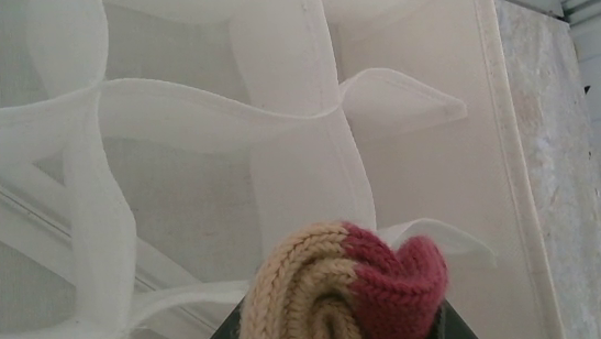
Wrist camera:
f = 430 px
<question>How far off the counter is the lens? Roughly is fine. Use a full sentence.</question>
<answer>The camera is 20 centimetres above the counter.</answer>
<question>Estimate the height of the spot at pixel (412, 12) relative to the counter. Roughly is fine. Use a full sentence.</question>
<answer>The spot at pixel (412, 12) is 7 centimetres above the counter.</answer>
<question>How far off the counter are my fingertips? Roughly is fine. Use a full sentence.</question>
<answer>The tool tip's height over the counter is 12 centimetres.</answer>
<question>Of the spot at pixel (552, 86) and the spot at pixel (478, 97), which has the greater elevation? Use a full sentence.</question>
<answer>The one that's higher is the spot at pixel (478, 97).</answer>
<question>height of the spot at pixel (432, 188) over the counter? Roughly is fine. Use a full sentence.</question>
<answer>The spot at pixel (432, 188) is 7 centimetres above the counter.</answer>
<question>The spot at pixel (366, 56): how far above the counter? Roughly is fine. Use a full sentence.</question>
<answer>The spot at pixel (366, 56) is 4 centimetres above the counter.</answer>
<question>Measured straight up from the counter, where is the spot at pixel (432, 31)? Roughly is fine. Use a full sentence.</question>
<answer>Relative to the counter, the height of the spot at pixel (432, 31) is 8 centimetres.</answer>
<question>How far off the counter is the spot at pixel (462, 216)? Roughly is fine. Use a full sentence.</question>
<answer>Relative to the counter, the height of the spot at pixel (462, 216) is 8 centimetres.</answer>
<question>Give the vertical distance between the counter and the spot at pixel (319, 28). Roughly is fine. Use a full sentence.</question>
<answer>The spot at pixel (319, 28) is 8 centimetres above the counter.</answer>
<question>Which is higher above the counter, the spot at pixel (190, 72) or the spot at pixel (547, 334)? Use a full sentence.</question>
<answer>The one that's higher is the spot at pixel (547, 334).</answer>
